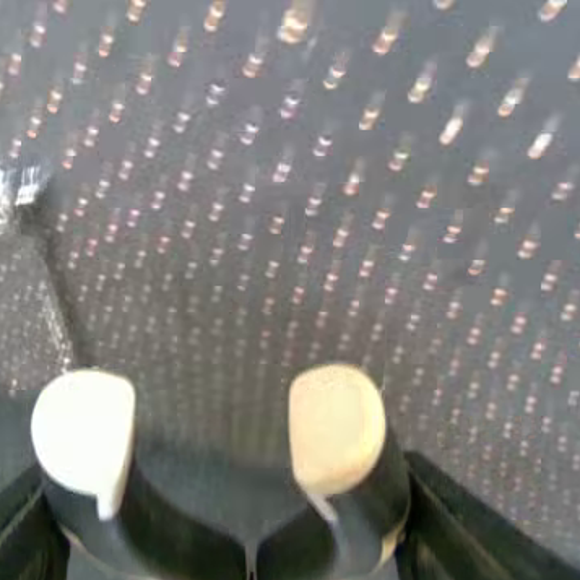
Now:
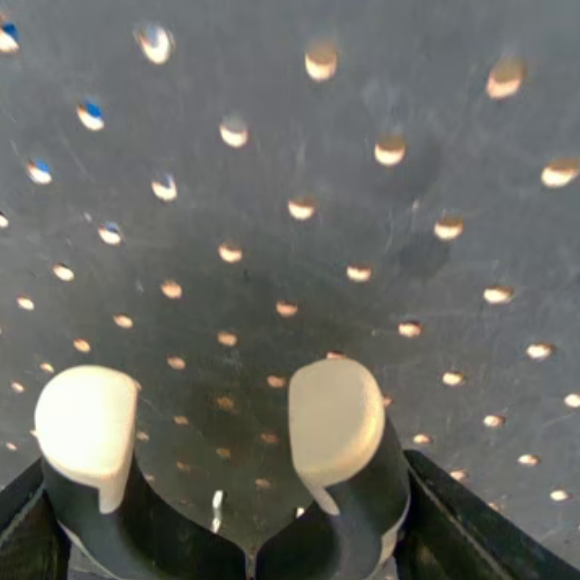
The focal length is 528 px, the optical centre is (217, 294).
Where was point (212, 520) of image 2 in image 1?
hidden
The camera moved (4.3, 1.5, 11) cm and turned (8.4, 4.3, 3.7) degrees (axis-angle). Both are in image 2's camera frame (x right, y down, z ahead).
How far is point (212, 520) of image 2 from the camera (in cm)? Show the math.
Same point in image 1: hidden, so can't triangulate
Depth: about 19.3 cm
